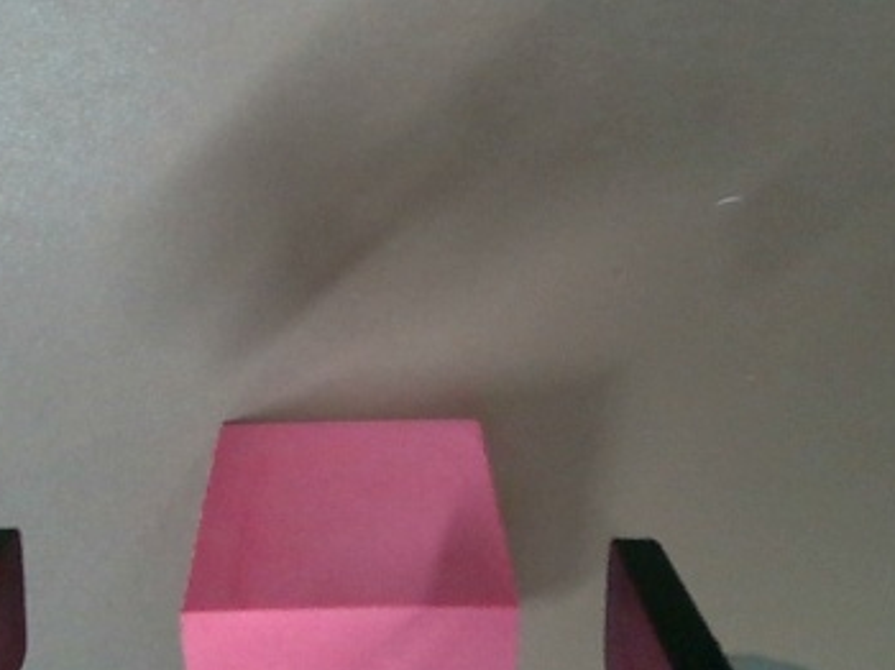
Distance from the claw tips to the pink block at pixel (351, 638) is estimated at 1.7 centimetres.
